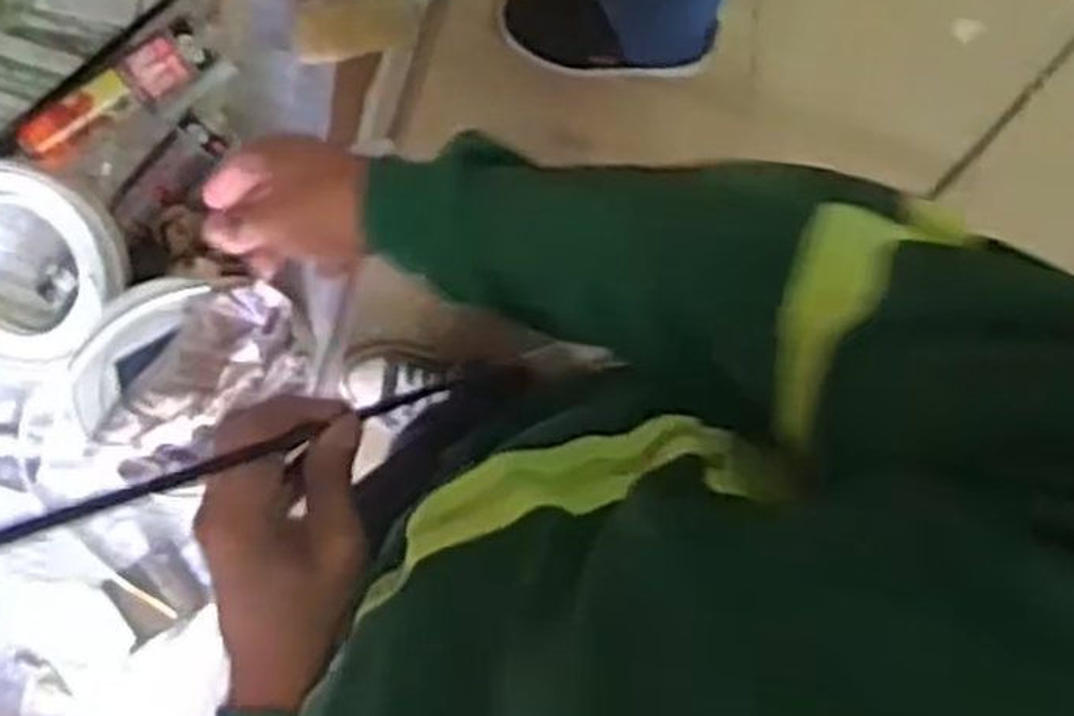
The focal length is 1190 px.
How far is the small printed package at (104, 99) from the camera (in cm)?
103.7
